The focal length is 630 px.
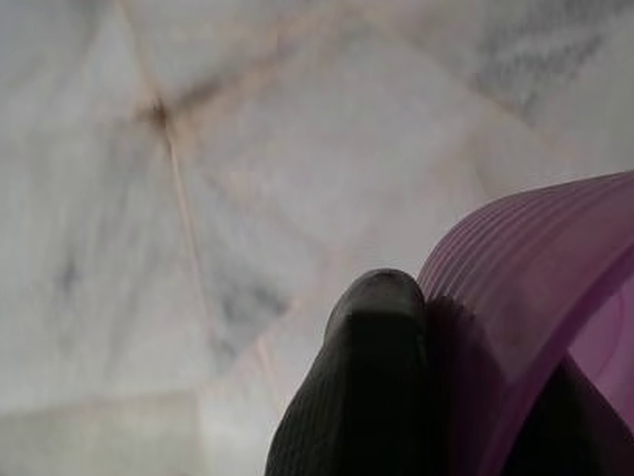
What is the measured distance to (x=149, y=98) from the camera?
77.1 cm

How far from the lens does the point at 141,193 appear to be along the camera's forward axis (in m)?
0.766

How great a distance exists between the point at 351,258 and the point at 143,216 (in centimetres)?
25.7

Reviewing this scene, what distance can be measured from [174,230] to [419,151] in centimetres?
29.8

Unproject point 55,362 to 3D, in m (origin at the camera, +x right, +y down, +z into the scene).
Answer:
(-0.320, 0.154, 0.808)

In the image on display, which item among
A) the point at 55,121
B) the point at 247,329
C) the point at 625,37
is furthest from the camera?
the point at 55,121

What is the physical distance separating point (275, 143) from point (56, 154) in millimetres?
294

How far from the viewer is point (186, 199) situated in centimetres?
74.4

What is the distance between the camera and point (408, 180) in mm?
670

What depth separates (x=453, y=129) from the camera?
2.162 ft

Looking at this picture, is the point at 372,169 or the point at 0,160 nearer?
the point at 372,169

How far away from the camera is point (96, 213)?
78.7cm

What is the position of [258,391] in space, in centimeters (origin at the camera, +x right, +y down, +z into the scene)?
(-6.4, 17.4, 71.7)

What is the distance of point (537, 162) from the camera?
0.637 meters

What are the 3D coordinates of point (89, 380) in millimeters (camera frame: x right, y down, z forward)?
(-274, 174, 792)

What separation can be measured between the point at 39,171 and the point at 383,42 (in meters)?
0.459

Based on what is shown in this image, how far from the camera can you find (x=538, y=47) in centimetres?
63.9

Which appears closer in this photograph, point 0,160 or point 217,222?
point 217,222

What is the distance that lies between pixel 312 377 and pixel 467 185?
0.610 m

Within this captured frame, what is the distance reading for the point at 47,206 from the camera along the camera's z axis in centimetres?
81.4

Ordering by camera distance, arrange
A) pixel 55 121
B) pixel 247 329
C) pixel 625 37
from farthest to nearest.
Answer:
pixel 55 121 > pixel 247 329 > pixel 625 37

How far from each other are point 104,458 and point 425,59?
23.88 inches

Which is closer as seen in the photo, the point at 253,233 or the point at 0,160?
the point at 253,233
